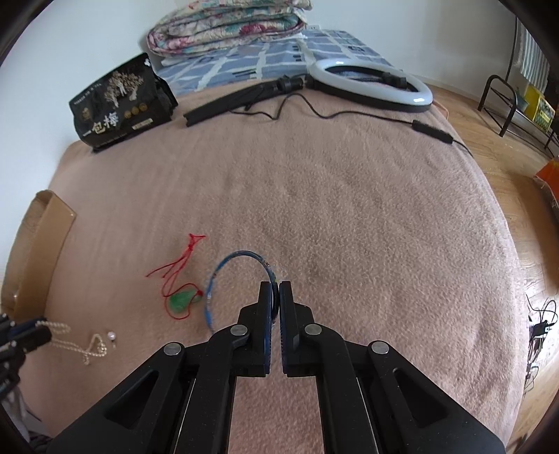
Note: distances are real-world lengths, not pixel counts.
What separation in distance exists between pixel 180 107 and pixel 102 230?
284 millimetres

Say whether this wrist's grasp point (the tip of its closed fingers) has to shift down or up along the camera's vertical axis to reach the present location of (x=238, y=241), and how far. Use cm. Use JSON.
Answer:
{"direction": "up", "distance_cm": 2.8}

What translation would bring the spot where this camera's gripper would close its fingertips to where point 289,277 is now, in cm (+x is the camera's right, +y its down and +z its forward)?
(1.0, -0.2, 3.4)

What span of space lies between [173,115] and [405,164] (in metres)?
0.396

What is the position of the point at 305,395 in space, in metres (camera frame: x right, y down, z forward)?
(0.021, 0.114, 0.118)

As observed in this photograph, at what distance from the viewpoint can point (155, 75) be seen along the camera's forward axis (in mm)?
257

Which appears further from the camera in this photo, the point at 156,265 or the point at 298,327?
the point at 156,265

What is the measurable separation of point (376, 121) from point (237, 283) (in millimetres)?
277

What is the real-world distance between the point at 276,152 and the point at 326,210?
0.317ft

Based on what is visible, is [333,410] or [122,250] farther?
[122,250]

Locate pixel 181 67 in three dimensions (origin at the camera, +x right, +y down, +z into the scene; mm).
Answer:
(-373, -658, 611)

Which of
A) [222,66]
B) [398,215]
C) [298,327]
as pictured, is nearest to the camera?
[298,327]

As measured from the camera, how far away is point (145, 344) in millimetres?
146

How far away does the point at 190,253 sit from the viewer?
7.25 inches

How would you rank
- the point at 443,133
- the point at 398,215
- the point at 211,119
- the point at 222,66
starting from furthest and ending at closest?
the point at 222,66 > the point at 211,119 > the point at 443,133 > the point at 398,215

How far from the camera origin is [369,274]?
155 millimetres

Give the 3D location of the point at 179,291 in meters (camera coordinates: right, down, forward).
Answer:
(-0.082, 0.051, 0.168)

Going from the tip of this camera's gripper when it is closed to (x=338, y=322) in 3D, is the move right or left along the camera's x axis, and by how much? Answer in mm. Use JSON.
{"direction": "right", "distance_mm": 44}

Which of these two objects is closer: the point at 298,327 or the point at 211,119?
the point at 298,327

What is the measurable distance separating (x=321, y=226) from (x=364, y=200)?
0.168ft

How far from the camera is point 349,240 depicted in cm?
17.1

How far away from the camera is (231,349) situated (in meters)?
0.067

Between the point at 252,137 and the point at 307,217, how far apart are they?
14.1 centimetres

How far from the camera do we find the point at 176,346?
0.066m

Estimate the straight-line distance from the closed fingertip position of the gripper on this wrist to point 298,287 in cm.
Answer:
3.4

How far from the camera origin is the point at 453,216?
165 mm

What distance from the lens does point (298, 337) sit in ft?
0.248
